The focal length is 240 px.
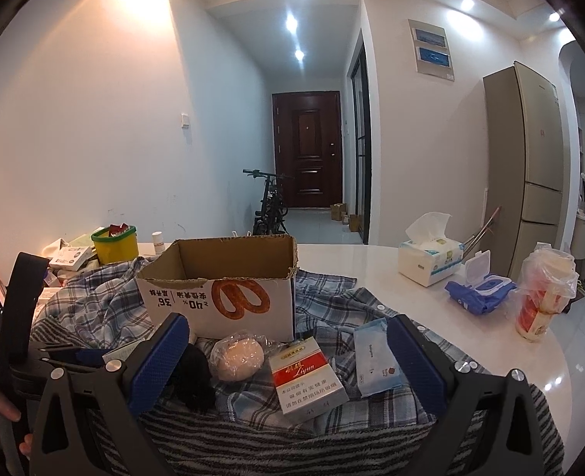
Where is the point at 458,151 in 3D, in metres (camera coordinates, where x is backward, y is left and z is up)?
(-1.342, -1.217, 0.646)

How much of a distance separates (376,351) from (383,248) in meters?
0.426

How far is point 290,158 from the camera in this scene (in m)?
4.094

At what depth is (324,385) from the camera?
0.173 m

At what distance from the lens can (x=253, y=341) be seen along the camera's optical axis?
238 mm

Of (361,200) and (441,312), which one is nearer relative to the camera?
(441,312)

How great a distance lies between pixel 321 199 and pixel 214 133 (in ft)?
9.141

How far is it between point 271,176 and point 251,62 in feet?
5.819

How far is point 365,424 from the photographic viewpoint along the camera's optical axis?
0.156 metres

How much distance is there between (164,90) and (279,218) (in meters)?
1.958

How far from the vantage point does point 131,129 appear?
84.3 centimetres

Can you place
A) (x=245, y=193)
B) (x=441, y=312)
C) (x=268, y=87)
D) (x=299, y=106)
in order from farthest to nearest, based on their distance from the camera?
(x=299, y=106)
(x=268, y=87)
(x=245, y=193)
(x=441, y=312)

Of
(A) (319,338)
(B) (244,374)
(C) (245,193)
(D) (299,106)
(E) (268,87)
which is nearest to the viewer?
(B) (244,374)

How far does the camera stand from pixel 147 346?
0.071 metres

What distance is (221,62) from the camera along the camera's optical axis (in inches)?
65.98

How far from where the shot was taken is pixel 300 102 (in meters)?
3.732

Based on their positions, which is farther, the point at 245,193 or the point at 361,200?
the point at 361,200

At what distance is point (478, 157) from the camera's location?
132.1cm

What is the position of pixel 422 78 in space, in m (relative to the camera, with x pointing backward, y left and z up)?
(-1.212, -0.929, 1.134)

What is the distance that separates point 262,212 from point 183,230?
966mm

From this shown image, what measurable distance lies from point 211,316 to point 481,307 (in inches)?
15.47

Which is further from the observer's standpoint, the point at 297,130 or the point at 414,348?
the point at 297,130

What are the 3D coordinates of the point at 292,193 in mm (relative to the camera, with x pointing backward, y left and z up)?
(-4297, 5, 811)
